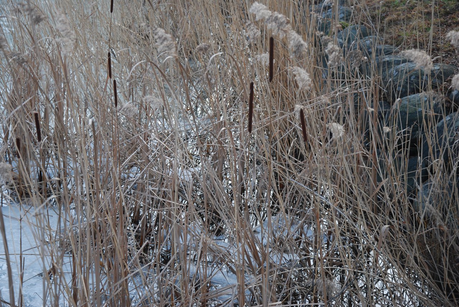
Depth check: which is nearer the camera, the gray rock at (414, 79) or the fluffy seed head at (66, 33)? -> The nearer one is the fluffy seed head.
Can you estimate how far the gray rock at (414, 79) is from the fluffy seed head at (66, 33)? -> I'd say 8.9 ft.
